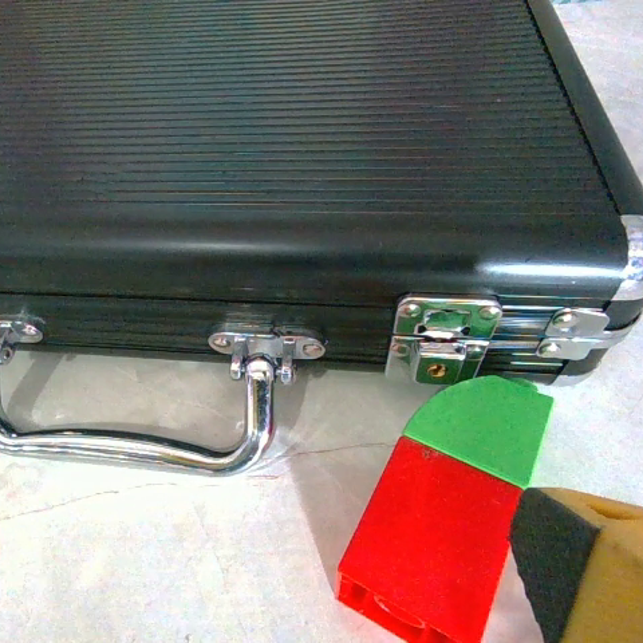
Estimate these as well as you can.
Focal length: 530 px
What is the fingertip distance to the red-and-green block located at column 448, row 523? Report lengths in cm.
Answer:
roughly 5.5cm
I'm trying to aim at the closed case located at column 227, row 134 — tell me the sideways and up/down shift. Report lengths in cm.
Answer:
left by 0.8cm, up by 5.2cm
Given the gripper's current pointing direction, how far ahead of the fingertips is the closed case located at column 227, row 134? Report lengths in cm.
Answer:
roughly 11.2cm
